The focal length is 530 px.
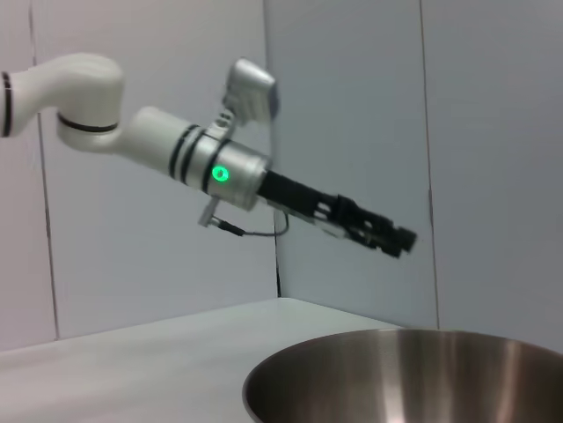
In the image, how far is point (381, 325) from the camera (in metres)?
0.818

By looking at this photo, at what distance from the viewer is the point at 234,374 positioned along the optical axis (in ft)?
2.104

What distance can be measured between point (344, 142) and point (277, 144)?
0.198 meters

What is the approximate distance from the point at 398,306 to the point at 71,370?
18.19 inches

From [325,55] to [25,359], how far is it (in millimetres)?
646

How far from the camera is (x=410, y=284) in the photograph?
77.8cm

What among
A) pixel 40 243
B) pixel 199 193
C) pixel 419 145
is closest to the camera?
pixel 419 145

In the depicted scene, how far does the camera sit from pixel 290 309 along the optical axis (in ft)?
3.146

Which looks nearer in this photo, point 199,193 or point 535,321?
point 535,321

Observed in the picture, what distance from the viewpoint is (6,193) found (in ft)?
2.658

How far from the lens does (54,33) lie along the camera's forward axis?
0.833 meters

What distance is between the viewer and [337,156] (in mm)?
883

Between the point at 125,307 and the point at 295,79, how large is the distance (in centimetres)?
49.6

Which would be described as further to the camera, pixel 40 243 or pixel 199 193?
pixel 199 193

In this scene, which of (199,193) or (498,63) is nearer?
(498,63)

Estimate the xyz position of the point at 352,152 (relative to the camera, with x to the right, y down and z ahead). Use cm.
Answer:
(10.4, -9.6, 85.4)

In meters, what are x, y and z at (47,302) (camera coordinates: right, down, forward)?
(-0.375, 0.141, 0.841)

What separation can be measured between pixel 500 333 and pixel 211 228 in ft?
1.742

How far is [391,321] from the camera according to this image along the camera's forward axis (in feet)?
2.677

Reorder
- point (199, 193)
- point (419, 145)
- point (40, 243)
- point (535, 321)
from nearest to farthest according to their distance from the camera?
point (535, 321)
point (419, 145)
point (40, 243)
point (199, 193)

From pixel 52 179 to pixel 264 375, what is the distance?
1.961 ft

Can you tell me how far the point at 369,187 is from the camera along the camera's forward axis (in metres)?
0.826

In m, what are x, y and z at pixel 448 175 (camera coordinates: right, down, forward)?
(0.211, -0.048, 0.702)
